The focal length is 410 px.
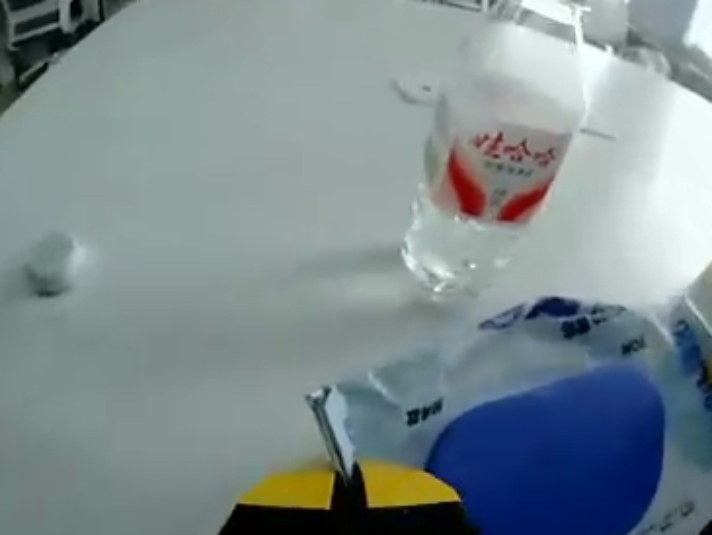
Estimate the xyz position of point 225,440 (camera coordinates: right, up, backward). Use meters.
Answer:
(-0.053, -0.070, -0.152)

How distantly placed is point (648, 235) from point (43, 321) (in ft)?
1.471

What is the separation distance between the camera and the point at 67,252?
187mm

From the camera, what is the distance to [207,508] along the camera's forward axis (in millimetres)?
132

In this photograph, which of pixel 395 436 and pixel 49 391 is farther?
pixel 49 391

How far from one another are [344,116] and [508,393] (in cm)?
27.5

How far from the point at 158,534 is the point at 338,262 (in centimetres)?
16.1

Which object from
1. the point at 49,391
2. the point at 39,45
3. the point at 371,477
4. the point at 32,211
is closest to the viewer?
the point at 371,477

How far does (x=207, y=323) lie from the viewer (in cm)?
18.8

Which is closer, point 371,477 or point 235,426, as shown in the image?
point 371,477

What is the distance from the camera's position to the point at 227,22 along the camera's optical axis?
525mm

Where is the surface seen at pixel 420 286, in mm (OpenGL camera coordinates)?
(34, -10, -217)

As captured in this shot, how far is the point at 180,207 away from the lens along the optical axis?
9.43 inches

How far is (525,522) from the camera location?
110mm

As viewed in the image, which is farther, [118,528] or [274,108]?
[274,108]

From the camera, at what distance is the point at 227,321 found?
0.191 meters

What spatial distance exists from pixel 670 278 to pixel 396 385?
28.1 cm

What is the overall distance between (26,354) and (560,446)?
243 mm

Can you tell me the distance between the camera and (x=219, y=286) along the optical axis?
8.04 inches

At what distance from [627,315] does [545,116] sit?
0.097 m

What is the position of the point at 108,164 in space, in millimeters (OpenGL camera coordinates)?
(-184, 79, -264)

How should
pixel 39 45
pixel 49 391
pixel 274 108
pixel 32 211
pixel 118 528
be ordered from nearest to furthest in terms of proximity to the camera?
pixel 118 528
pixel 49 391
pixel 32 211
pixel 274 108
pixel 39 45

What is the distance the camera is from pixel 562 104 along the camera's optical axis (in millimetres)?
130
